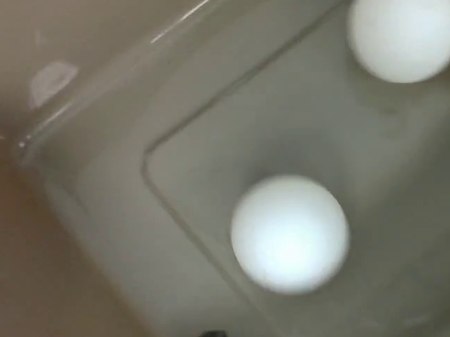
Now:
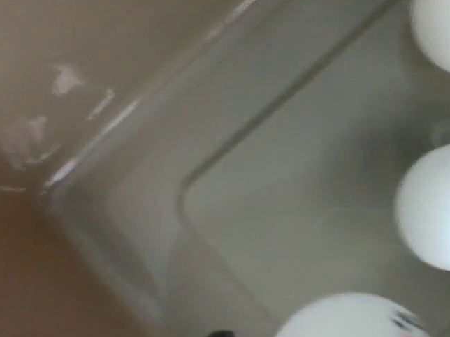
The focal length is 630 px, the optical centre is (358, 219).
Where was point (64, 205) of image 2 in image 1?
[37, 163]
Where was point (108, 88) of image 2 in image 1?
[90, 62]
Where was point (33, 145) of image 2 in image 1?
[16, 103]
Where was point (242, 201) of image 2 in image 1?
[202, 171]
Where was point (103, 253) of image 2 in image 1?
[69, 209]
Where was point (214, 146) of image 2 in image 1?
[181, 120]
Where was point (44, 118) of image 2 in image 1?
[29, 78]
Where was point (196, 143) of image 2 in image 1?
[165, 116]
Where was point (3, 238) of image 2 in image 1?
out of view
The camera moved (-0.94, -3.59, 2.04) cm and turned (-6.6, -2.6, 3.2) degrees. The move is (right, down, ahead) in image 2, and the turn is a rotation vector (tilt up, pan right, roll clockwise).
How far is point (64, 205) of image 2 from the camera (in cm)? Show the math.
In image 1: (37, 163)
Lens distortion: small
Without the rotation = (37, 163) rotated by (6.6, 2.6, -3.2) degrees = (63, 108)
Shift in y = 108 - 205 = -97 px
Pixels from centre = 108 - 219 = -111 px
Depth = (focal length × move down - pixels from centre × move ahead) / shift = (630 × (-3.59) - (-111) × 2.04) / (-97) = (-2261.7 - (-226.44)) / (-97) = -2035.26 / (-97) = 21.0 cm
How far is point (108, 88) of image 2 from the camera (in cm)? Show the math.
In image 1: (90, 62)
Lens distortion: small
Without the rotation = (90, 62) rotated by (6.6, 2.6, -3.2) degrees = (104, 1)
Shift in y = 1 - 88 = -87 px
Pixels from centre = 1 - 219 = -218 px
Depth = (focal length × move down - pixels from centre × move ahead) / shift = (630 × (-3.59) - (-218) × 2.04) / (-87) = (-2261.7 - (-444.72)) / (-87) = -1816.98 / (-87) = 20.9 cm
